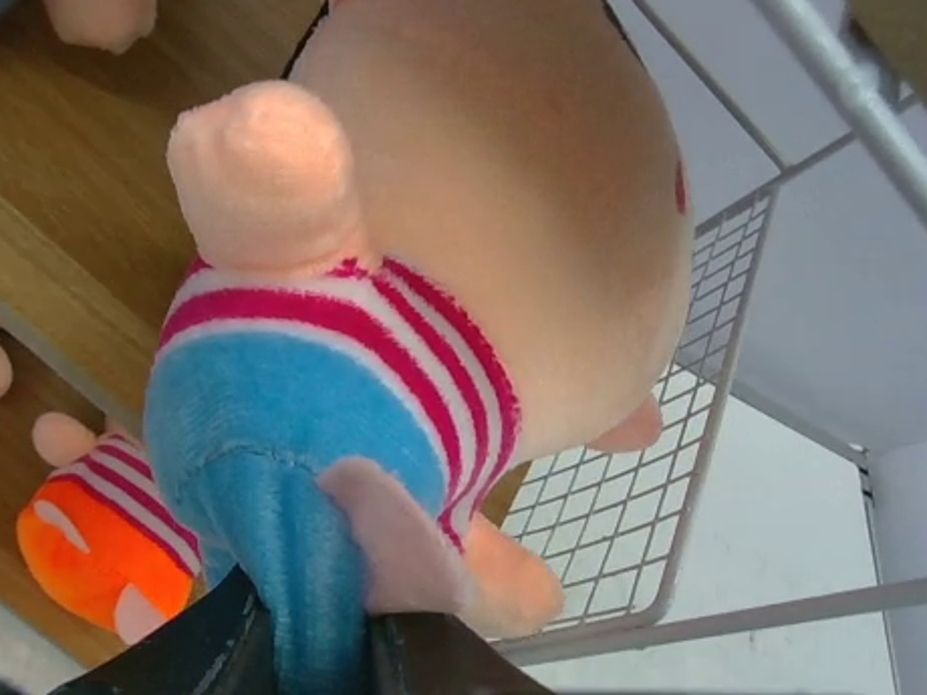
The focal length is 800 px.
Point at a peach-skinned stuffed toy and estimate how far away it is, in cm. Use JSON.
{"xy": [434, 297], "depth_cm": 11.4}
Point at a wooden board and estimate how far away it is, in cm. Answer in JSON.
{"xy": [3, 150], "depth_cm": 19.4}
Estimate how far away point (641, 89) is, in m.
0.131
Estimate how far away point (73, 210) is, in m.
0.198
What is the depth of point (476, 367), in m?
0.116
